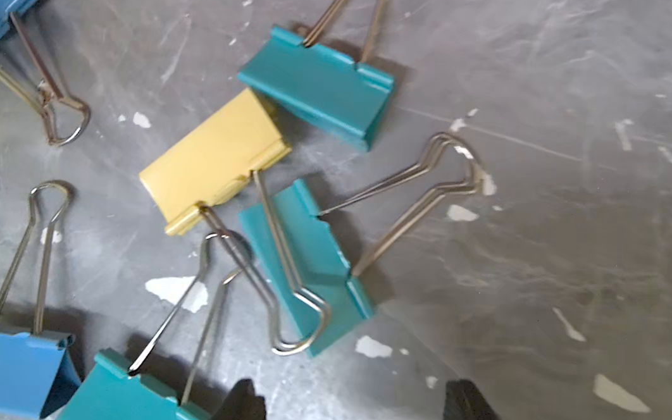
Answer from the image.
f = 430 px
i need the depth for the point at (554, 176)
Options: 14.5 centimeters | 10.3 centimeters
14.5 centimeters
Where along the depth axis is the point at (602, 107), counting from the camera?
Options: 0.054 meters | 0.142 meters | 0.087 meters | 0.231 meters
0.142 meters
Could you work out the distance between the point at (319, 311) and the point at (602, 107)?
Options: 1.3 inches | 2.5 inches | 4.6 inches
4.6 inches
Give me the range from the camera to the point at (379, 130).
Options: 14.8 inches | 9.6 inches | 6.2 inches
6.2 inches
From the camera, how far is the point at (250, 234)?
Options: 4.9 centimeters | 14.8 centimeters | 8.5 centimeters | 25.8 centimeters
14.8 centimeters
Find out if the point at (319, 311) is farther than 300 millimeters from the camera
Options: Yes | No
No
